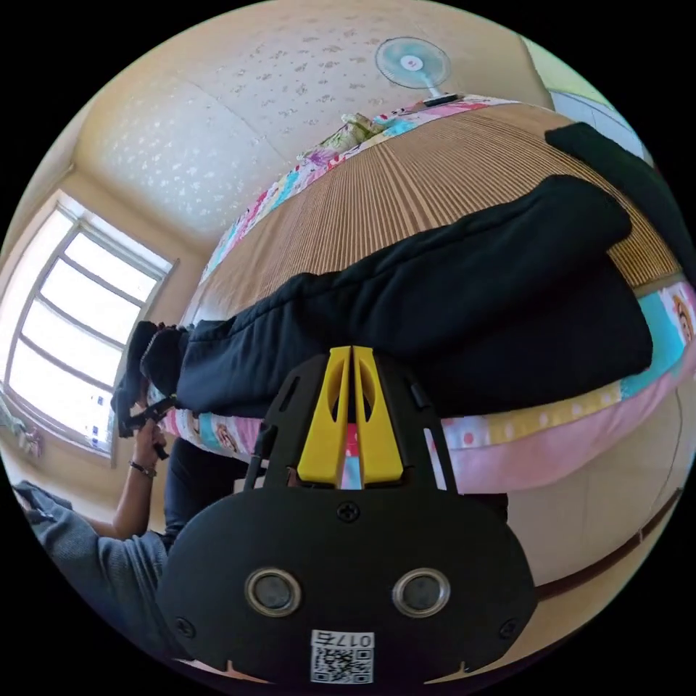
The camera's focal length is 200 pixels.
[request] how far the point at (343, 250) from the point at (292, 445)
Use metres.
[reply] 0.252
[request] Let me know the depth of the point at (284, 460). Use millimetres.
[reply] 61
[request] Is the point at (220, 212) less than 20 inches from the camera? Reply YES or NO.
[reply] NO.
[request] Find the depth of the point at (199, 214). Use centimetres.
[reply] 112.2
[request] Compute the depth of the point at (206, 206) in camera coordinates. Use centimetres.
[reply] 107.9
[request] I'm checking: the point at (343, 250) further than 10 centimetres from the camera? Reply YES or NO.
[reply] YES.
